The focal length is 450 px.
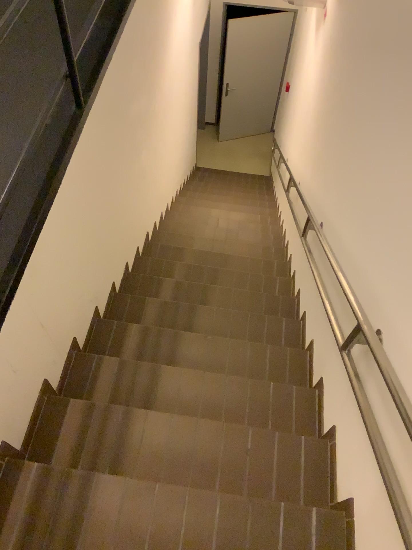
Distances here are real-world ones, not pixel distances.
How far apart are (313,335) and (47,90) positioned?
1.75 m

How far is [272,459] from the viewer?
1.76m

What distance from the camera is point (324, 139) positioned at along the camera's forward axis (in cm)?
286

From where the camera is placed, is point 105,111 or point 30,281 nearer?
point 30,281

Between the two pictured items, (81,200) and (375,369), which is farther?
(81,200)

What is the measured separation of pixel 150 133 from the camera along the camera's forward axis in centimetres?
327

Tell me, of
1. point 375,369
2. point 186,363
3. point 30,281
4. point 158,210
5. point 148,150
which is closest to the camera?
point 375,369

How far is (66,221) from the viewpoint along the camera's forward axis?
1849 mm

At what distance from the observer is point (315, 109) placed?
3.35 m

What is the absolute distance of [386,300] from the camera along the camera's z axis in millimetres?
1449

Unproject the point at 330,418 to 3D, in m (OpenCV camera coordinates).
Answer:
(0.50, 0.60, 1.83)

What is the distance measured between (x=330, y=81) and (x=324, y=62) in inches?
18.9

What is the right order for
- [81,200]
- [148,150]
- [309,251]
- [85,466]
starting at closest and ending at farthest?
[85,466]
[81,200]
[309,251]
[148,150]

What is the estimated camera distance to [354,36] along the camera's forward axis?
236cm

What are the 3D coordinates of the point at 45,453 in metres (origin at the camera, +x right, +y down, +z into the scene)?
(-0.61, 0.70, 1.73)

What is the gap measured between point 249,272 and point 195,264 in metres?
0.41

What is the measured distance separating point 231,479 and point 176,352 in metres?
0.81

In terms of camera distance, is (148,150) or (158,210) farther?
(158,210)

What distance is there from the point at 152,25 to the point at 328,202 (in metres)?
1.60

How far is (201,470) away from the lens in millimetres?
1723

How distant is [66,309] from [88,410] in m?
0.43

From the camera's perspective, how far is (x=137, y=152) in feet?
9.69

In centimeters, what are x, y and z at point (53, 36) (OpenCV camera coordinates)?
(-73, -112, 218)
